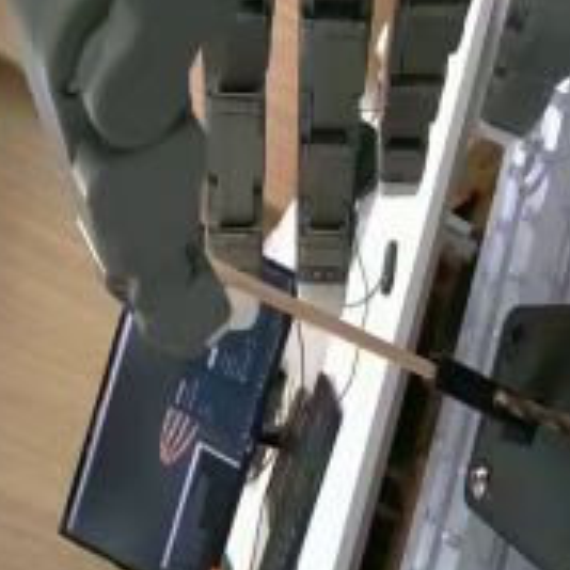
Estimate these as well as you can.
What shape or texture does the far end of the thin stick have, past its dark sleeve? It has a twisted, spiral shape like a drill bit.
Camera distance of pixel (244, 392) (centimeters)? 88.4
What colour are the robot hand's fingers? Dark grey
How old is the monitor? The photo can't show how old the monitor is.
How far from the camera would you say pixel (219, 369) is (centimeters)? 89.0
